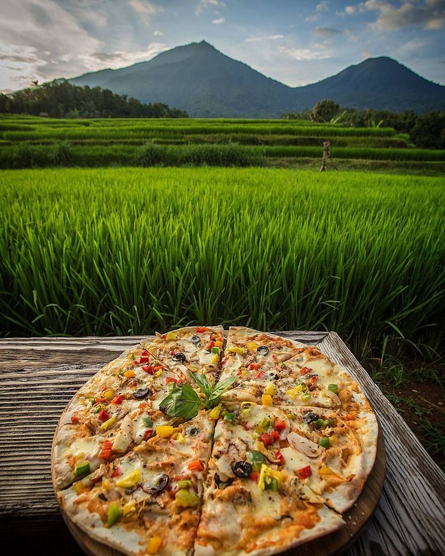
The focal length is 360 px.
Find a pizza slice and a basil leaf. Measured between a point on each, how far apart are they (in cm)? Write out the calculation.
Pizza slice: at (304, 448), depth ≈ 33.4 cm
Basil leaf: at (181, 402), depth ≈ 34.9 cm
Gap across the image ≈ 12.2 cm
Depth gap = 34.9 − 33.4 = 1.5 cm
Distance = √(gap across the image² + depth gap²) = √(12.2² + 1.5²) = 12.3 cm
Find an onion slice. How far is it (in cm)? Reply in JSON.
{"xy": [304, 445], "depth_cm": 33.6}
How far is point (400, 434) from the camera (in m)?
0.387
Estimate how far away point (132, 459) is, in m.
0.324
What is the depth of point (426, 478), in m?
0.341
